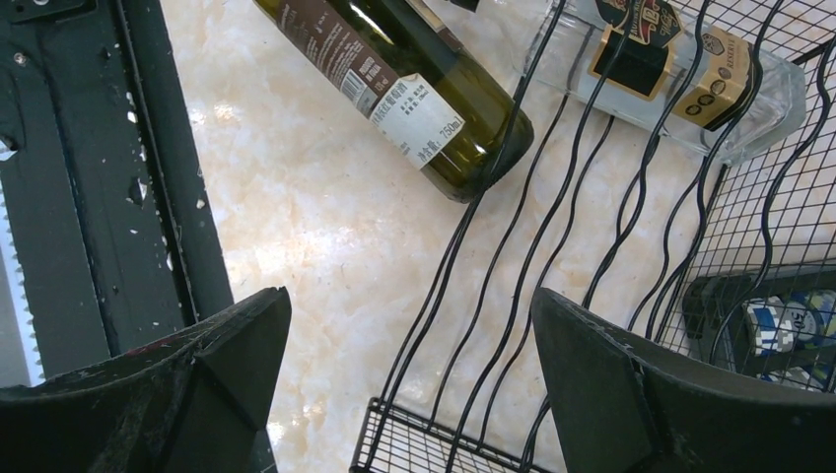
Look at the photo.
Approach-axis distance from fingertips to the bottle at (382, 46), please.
Approx. 15.8 centimetres.

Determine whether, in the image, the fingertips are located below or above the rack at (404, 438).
In the image, the fingertips are above the rack at (404, 438).

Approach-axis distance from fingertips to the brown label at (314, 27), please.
Approx. 17.0 centimetres.

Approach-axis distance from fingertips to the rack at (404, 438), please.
Approx. 1.8 centimetres.

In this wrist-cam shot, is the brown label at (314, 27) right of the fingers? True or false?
False

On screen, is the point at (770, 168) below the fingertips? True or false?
False.

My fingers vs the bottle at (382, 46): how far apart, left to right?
1.6 centimetres left, approximately.

